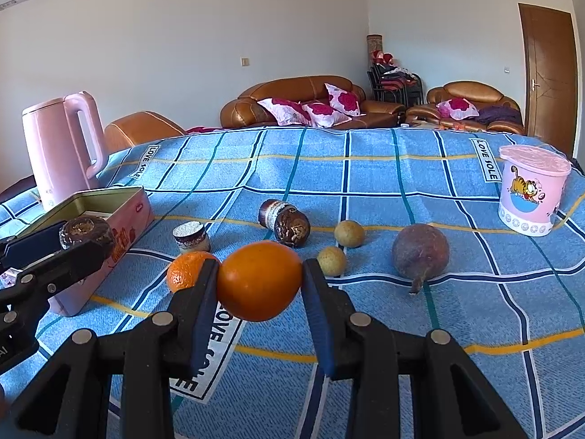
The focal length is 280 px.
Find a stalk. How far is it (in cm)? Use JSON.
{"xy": [417, 284], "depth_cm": 17.0}
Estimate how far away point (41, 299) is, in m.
0.091
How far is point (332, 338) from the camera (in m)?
0.071
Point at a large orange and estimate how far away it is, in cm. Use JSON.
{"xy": [260, 281], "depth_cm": 10.3}
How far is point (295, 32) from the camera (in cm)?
293.2
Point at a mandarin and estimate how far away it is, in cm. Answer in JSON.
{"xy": [187, 270], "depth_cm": 20.2}
